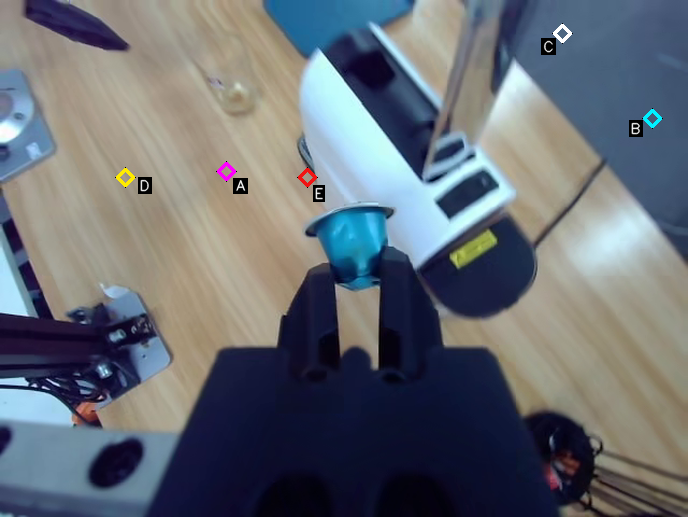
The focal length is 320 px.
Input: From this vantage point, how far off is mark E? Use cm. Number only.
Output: 47.2
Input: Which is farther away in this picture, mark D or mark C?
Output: mark C
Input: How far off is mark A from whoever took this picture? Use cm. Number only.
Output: 46.7
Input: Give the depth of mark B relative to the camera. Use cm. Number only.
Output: 146.9
